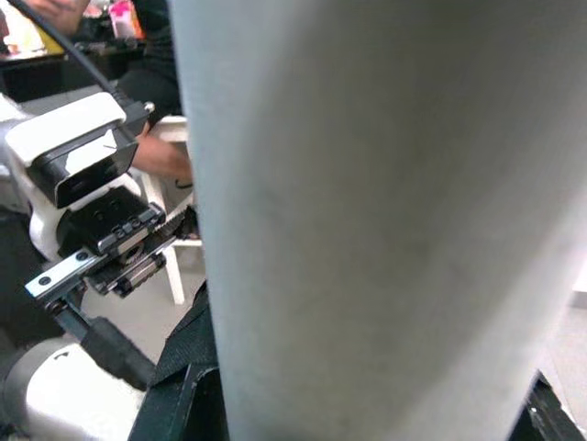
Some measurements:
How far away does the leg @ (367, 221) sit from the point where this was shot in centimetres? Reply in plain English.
It's roughly 4.6 cm from the lens.
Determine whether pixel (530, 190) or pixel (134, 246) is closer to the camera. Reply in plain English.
Pixel (530, 190), by the look of it.
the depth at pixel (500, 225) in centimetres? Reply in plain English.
Looks like 4.5 cm.
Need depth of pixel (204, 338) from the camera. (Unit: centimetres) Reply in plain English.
I'd estimate 6.9 cm.
